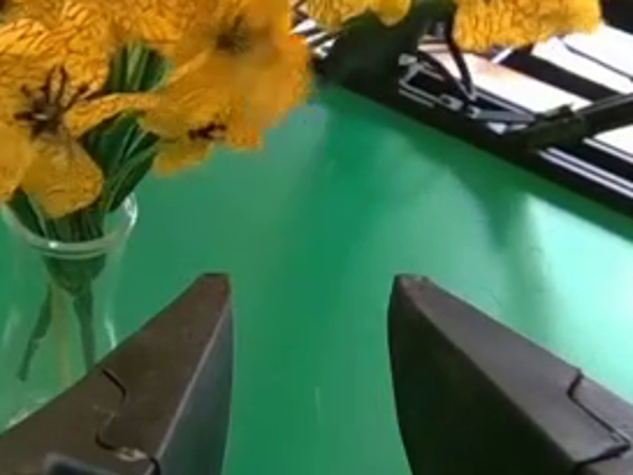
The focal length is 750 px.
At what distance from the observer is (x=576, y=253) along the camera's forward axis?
59.2cm

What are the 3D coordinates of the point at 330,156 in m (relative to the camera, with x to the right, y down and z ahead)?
(0.009, -0.065, 0.600)

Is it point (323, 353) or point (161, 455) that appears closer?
point (161, 455)

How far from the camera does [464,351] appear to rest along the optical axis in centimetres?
8.3

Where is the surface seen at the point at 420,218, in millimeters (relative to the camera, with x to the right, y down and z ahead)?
(75, -15, 571)

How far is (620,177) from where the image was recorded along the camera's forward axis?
69.6 centimetres

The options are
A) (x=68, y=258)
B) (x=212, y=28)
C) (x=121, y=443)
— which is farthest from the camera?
(x=68, y=258)

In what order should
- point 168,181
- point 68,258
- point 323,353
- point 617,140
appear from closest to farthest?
point 68,258 < point 323,353 < point 168,181 < point 617,140

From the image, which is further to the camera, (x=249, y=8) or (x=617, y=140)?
(x=617, y=140)

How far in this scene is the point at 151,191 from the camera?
507mm

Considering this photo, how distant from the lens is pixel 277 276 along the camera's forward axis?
48.0 centimetres

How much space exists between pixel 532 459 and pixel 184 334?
1.55 inches

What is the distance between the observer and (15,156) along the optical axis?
14.7 centimetres

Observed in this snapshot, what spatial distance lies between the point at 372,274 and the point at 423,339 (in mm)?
415

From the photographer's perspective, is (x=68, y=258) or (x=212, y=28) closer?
(x=212, y=28)

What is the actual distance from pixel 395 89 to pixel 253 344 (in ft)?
1.09

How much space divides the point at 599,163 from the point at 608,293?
6.89 inches

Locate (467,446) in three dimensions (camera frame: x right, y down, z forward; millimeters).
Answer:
(15, 22, 82)

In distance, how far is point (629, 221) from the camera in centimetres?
64.8

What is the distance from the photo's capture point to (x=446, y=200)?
599mm

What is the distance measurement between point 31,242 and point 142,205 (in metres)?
0.26

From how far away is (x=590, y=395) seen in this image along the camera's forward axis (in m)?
0.07

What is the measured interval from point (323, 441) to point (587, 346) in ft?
0.69
